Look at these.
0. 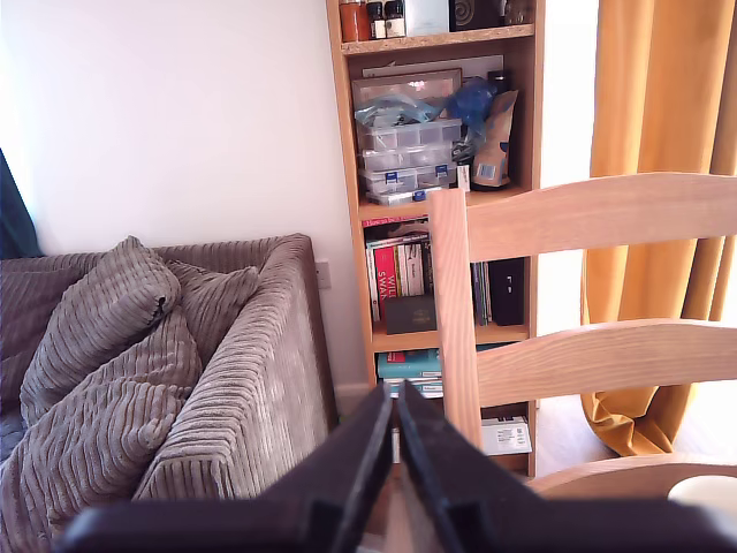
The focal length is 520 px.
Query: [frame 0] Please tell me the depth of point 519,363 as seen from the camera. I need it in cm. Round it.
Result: It's about 46 centimetres away.
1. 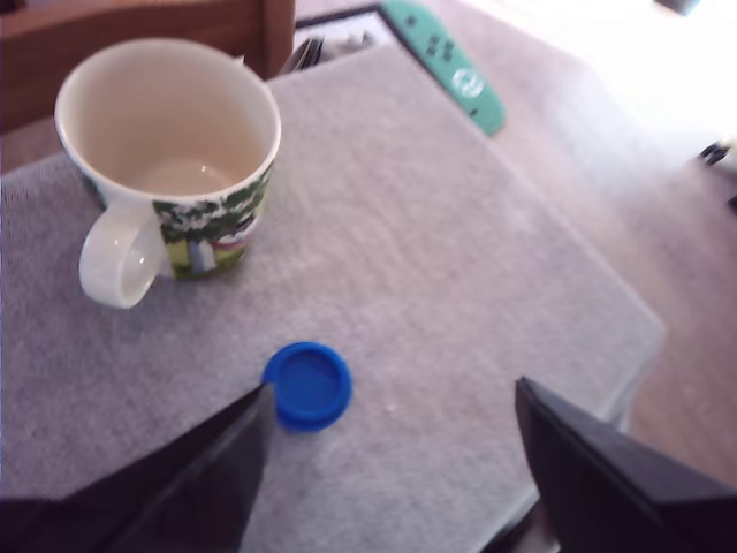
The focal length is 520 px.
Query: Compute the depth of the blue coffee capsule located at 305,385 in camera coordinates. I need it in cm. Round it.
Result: Approximately 21 centimetres.
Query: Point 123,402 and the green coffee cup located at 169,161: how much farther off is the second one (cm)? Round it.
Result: Just about 5 centimetres.
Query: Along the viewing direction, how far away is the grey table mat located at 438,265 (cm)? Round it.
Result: That's 29 centimetres.
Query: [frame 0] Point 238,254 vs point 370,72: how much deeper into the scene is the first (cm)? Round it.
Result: Point 238,254 is 23 centimetres farther back.
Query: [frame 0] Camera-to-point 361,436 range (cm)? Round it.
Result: Looks like 10 centimetres.
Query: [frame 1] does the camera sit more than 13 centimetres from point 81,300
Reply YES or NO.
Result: YES
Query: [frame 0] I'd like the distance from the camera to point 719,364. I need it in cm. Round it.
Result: 49 centimetres or so.
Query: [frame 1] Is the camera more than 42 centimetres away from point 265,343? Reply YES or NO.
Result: NO
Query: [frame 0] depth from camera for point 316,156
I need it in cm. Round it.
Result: Maybe 135 centimetres.
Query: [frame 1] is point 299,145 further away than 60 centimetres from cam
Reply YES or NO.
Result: NO
